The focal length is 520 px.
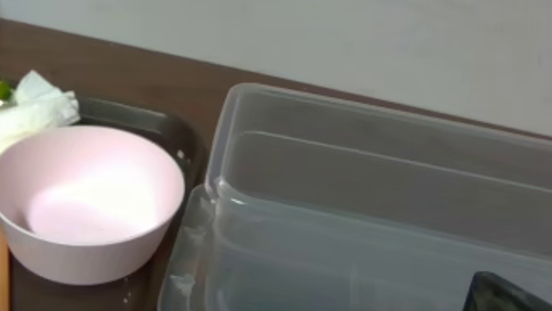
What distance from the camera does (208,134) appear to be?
477mm

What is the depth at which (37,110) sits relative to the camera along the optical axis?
37.1 cm

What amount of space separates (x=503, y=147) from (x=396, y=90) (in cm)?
26.8

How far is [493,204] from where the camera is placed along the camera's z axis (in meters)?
0.394

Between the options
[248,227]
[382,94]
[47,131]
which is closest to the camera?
[248,227]

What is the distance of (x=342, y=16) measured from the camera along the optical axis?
22.94 inches

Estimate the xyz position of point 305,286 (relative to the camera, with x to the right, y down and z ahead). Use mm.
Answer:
(15, 72, 295)

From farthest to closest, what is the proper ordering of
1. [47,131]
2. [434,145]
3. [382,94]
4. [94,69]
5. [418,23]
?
[382,94] > [418,23] > [94,69] > [434,145] > [47,131]

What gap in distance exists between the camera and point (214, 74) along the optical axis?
0.594 metres

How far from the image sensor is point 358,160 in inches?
14.63

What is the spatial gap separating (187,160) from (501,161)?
0.232m

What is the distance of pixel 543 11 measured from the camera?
1.874 ft

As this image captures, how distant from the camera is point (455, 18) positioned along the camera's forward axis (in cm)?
57.9

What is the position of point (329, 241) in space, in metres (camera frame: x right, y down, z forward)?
(0.026, 0.043, 0.271)

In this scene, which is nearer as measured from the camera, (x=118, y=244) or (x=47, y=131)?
(x=118, y=244)

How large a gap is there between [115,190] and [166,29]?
0.298 m

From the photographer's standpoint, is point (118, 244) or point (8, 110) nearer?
point (118, 244)

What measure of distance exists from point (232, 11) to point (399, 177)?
30.5 cm

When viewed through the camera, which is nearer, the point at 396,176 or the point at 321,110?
the point at 321,110

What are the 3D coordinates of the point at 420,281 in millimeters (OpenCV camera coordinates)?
(75, 66, 292)

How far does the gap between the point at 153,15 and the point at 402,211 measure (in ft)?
1.200

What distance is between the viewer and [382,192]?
15.29 inches

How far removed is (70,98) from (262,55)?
0.275 m
